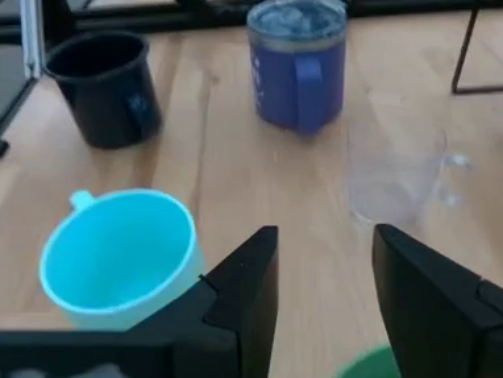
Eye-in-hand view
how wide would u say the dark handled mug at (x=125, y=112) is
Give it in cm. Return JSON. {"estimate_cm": 8.0}
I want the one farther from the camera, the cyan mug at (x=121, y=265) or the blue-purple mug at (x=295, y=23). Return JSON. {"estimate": "blue-purple mug"}
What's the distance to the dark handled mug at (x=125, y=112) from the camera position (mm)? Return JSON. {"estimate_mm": 414}
